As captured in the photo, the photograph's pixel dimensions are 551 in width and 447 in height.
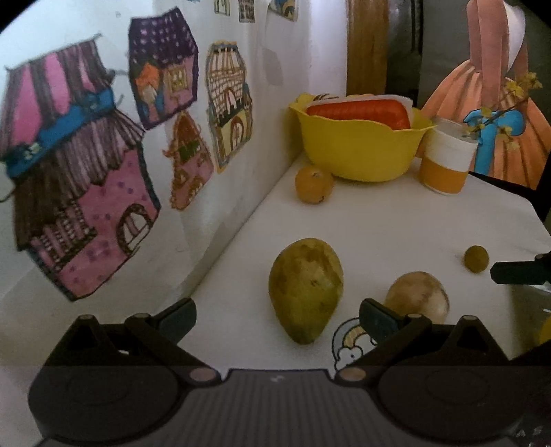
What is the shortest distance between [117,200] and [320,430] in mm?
123

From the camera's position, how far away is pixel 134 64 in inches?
3.32

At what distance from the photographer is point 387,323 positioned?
0.343ft

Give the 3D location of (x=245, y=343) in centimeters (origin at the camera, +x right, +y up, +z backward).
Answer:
(-2.2, -7.4, -16.7)

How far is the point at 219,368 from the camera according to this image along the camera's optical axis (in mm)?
152

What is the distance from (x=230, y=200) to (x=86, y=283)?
15.2 centimetres

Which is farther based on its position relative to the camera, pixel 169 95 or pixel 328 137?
pixel 328 137

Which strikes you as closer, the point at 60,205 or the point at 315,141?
the point at 60,205

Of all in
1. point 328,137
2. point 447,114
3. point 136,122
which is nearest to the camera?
point 136,122

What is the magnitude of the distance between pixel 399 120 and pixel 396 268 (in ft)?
0.63

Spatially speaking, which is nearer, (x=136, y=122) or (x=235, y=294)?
(x=136, y=122)

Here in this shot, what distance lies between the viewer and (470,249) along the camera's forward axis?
209 millimetres

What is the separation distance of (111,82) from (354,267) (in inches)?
8.80

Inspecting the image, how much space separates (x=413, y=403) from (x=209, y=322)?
16.3cm

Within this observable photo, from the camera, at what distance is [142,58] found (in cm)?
8.6

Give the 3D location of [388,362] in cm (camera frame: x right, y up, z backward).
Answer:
(3.1, -3.5, -6.1)

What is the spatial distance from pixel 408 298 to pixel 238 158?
180 mm

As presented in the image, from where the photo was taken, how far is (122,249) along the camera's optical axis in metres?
0.12

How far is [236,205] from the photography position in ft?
0.81

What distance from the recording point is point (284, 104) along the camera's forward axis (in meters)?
0.32

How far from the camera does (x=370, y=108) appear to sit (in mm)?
285

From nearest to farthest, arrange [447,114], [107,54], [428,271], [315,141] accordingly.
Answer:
[107,54] → [428,271] → [315,141] → [447,114]

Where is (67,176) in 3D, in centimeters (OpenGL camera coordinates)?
(-8.7, 2.6, -7.7)
